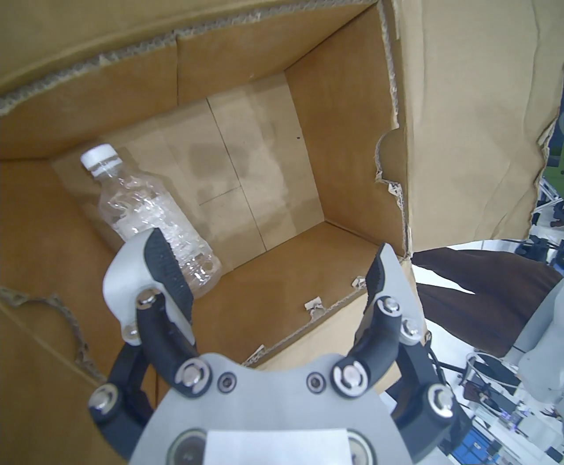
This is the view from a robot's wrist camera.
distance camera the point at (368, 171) 23 cm
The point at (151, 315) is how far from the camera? 7 cm
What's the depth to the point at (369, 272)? 12 cm
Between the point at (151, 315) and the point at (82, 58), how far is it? 12 cm
